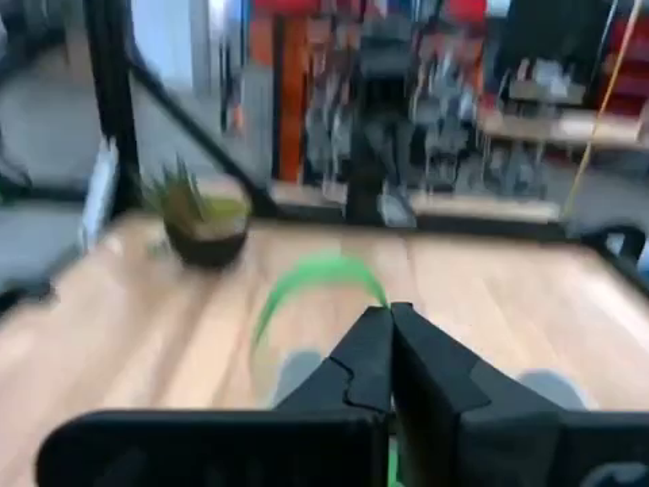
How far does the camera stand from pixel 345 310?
1.572 feet

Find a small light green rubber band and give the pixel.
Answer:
(314, 276)

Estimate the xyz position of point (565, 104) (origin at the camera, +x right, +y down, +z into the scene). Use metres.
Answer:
(1.885, -1.082, 3.310)

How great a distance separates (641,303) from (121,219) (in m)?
0.714

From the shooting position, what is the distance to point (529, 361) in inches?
16.37

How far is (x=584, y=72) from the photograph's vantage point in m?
3.187

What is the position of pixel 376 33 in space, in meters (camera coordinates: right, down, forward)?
(0.057, -0.229, 0.474)

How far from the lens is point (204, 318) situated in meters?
0.450

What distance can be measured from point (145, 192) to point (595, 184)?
4.008m

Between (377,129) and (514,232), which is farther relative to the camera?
(514,232)

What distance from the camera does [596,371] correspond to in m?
0.408

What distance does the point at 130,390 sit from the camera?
1.177ft

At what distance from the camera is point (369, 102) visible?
1.450 ft

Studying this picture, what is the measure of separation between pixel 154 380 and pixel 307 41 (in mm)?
2210

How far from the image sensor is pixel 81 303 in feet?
1.516

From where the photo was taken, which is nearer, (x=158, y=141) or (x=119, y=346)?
(x=119, y=346)

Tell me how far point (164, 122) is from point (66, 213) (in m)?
0.208

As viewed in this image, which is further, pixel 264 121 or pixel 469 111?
pixel 264 121
